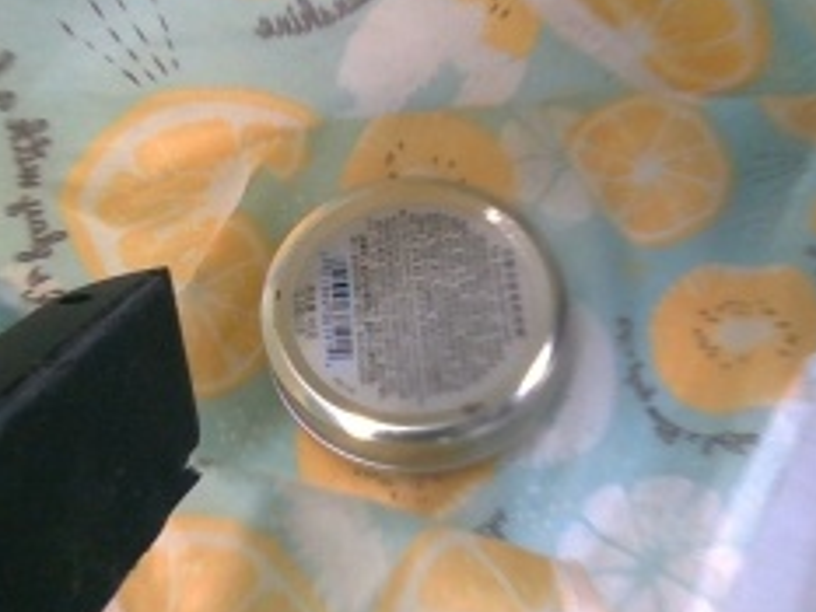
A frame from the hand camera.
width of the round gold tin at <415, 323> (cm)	6.8
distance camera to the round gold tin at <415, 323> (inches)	6.8
